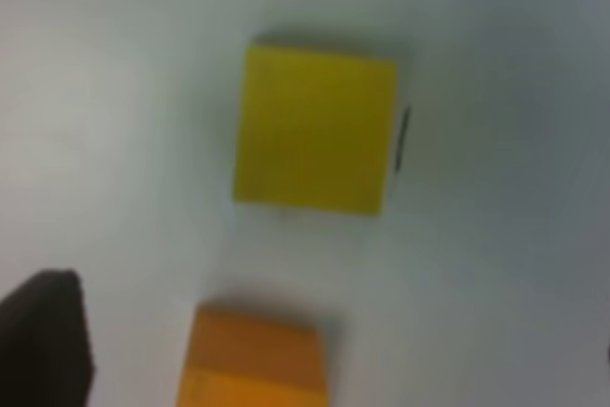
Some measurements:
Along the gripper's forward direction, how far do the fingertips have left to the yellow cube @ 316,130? ~3.0 in
